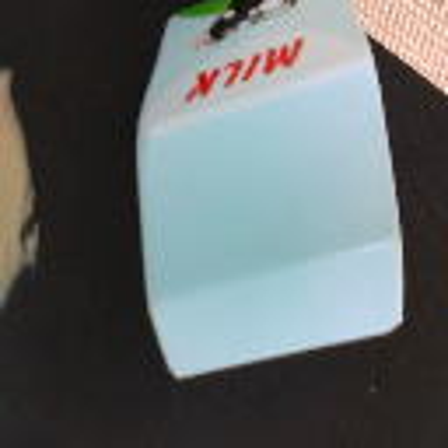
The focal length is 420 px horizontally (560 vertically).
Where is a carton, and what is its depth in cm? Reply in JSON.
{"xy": [264, 201], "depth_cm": 7.9}
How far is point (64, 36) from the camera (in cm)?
12.7
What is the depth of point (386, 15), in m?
0.123
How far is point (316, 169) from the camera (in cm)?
7.6
